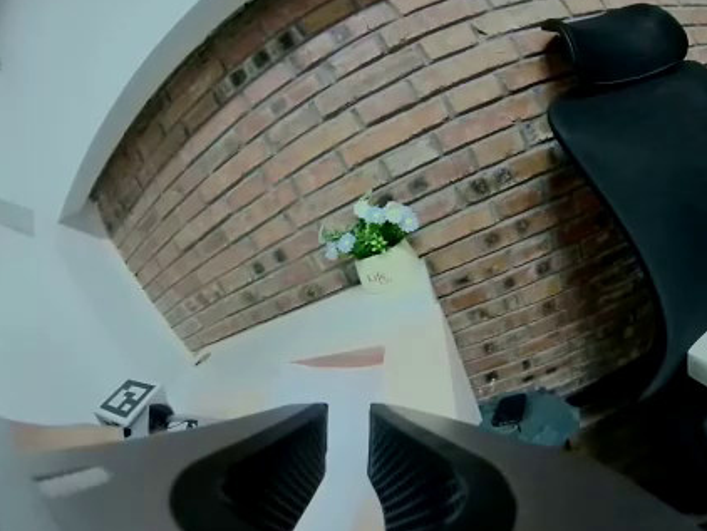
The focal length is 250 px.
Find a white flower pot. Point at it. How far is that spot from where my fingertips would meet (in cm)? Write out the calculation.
Where the fingertips would meet: at (334, 400), depth ≈ 10.7 cm
White flower pot: at (391, 272), depth ≈ 46.3 cm
Ahead = object depth - fingertip depth = 46.3 - 10.7 = 35.6 cm
Right of the fingertips ≈ 8.3 cm
Down from the fingertips ≈ -7.0 cm
Straight-line distance = sqrt(ahead^2 + right^2 + down^2) = sqrt(35.6^2 + 8.3^2 + (-7.0)^2) = 37.2 cm
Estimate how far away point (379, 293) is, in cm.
49.4
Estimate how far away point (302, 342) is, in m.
0.49
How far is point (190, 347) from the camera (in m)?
0.85
